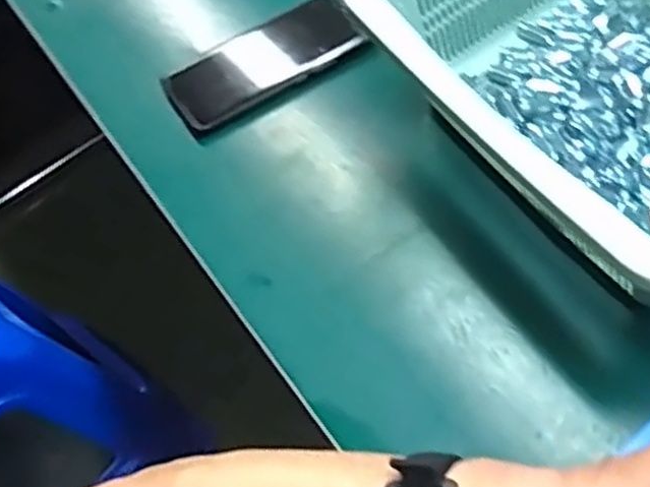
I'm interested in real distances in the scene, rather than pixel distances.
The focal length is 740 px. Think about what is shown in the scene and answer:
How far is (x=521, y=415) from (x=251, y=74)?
0.353 metres

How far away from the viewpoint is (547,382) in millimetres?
438

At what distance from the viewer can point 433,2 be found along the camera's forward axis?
52.9 cm

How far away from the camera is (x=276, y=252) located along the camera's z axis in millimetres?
534

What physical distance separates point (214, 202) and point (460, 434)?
247 mm

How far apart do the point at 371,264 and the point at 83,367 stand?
2.059ft

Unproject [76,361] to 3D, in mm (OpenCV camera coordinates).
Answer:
(-295, 144, 1015)

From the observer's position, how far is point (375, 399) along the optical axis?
1.522 ft

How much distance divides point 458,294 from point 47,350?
0.620 metres

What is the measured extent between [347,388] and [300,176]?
0.564 ft

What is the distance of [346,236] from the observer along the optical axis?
53.4 centimetres

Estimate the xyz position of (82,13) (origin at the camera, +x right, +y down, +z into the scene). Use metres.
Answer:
(-0.208, -0.207, 0.715)

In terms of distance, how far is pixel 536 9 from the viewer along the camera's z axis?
57.8 cm

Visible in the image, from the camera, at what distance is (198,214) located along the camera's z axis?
0.557 meters

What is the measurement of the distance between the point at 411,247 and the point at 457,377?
105 millimetres

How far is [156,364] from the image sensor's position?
165.3 cm

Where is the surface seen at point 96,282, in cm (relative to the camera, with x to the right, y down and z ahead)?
(-44.3, 7.4, 164.0)

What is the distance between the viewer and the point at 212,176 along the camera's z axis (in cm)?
57.7
